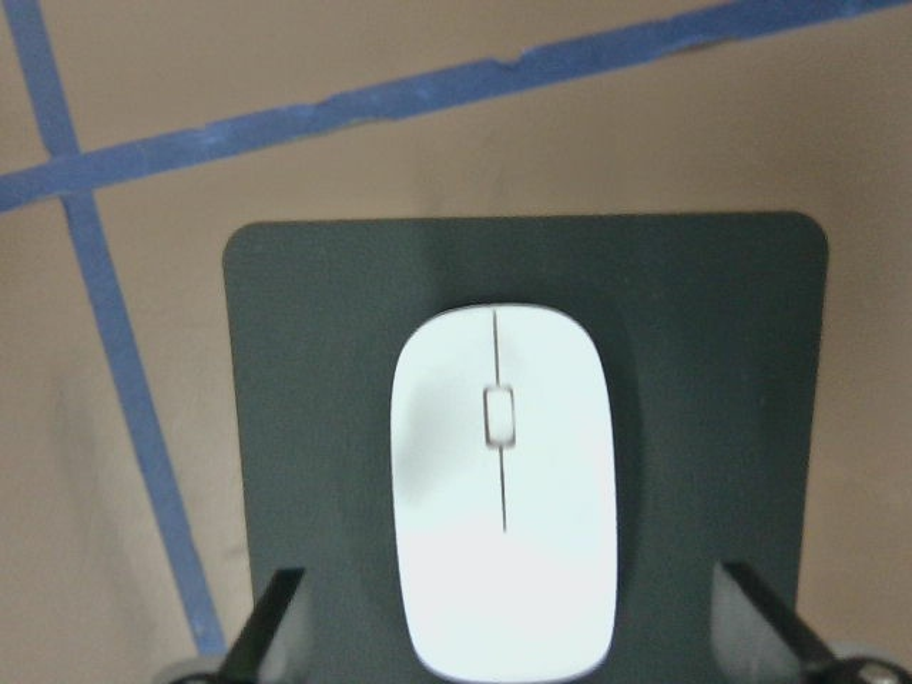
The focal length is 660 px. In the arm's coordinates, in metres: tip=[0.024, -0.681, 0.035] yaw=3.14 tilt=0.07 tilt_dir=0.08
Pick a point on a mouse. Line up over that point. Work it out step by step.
Mouse: pixel (503, 500)
Going straight down, the gripper lands at: (507, 547)
Gap right in the picture ≈ 0.000 m
Gap up in the picture ≈ 0.013 m
Picture right, in the arm's axes = (cos(yaw), sin(yaw)) = (cos(3.14), sin(3.14)) = (-1.000, 0.002)
Picture up, in the arm's axes = (-sin(yaw), cos(yaw)) = (-0.002, -1.000)
Move = gap right × picture right + gap up × picture up = 0.000 × (-1.000, 0.002) + 0.013 × (-0.002, -1.000) = (0.000, -0.013) m
Goal = tip + move = (0.024, -0.681) + (0.000, -0.013) = (0.024, -0.694) m
Distance to move = √(0.000² + (-0.013)²) = 0.013 m
Lined up to begin with (within 0.02 m)? 0.013 < 0.02, so yes
